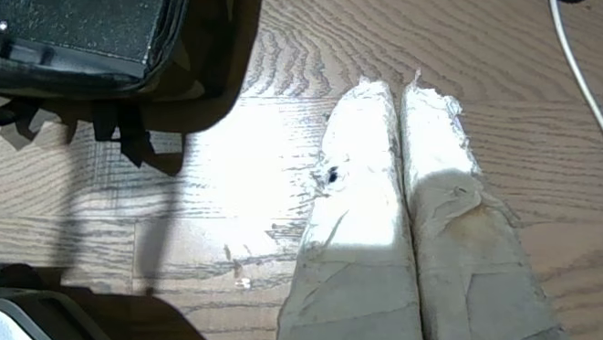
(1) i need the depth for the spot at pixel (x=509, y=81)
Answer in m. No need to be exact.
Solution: 0.63 m
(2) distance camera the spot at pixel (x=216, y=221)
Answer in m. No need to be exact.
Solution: 0.65 m
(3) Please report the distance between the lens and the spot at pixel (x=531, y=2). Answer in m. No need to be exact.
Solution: 0.64 m
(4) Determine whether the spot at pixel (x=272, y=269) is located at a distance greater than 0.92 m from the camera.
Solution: No
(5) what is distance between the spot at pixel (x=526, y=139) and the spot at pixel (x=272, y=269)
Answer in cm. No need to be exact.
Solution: 31 cm
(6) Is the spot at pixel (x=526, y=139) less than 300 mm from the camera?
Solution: No
